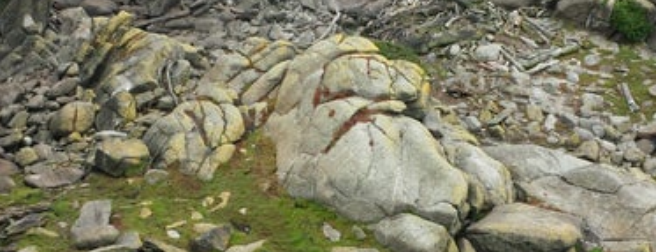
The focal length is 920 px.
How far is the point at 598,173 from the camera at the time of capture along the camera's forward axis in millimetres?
18558

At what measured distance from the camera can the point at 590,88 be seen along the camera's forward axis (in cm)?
2477

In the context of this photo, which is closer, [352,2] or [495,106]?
[495,106]

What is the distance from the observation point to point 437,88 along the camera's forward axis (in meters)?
24.4

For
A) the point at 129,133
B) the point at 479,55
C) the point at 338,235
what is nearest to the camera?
the point at 338,235

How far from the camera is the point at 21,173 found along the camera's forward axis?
20.2 metres

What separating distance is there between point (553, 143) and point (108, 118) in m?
10.6

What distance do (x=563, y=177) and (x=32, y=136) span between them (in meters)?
12.4

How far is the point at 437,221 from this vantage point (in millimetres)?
16361

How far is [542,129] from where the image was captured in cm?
2286

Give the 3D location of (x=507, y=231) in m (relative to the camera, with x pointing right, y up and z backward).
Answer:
(3.19, -1.88, -16.15)

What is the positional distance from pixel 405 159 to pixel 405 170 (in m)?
0.25

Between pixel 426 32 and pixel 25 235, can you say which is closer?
pixel 25 235

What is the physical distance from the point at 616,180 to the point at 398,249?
5.21 m

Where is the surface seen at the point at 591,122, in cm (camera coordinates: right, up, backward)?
(674, 10, -2317)

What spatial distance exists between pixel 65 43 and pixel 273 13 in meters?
5.97

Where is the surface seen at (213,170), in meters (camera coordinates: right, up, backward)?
(-2.34, -0.91, -19.08)

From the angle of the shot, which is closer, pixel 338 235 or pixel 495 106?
pixel 338 235

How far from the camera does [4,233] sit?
55.9 ft

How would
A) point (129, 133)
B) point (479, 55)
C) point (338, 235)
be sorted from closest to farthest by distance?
point (338, 235), point (129, 133), point (479, 55)

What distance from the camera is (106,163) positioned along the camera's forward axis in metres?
19.4

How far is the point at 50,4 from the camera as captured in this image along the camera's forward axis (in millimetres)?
27769

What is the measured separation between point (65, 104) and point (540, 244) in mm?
12761
